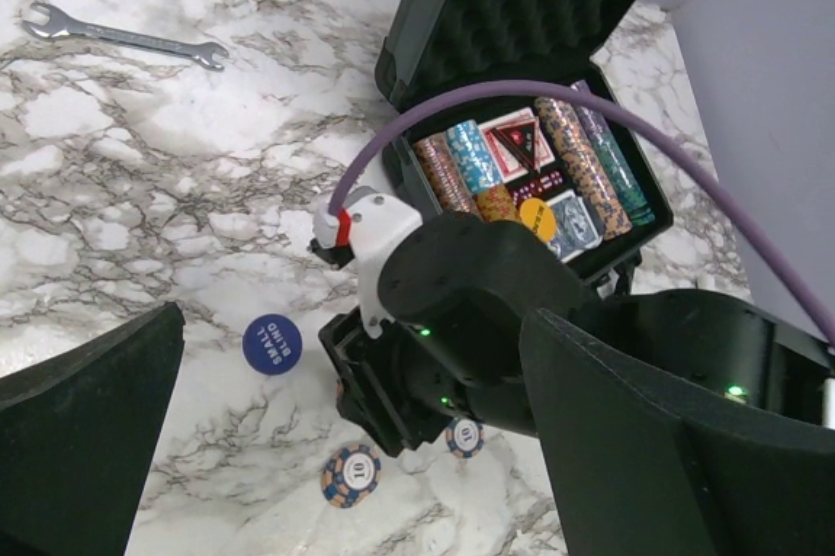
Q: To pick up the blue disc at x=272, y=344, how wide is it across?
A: 0.046 m
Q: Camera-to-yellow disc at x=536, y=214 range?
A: 0.582 m
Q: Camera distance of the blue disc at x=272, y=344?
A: 0.445 m
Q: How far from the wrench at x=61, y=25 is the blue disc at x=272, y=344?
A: 0.295 m
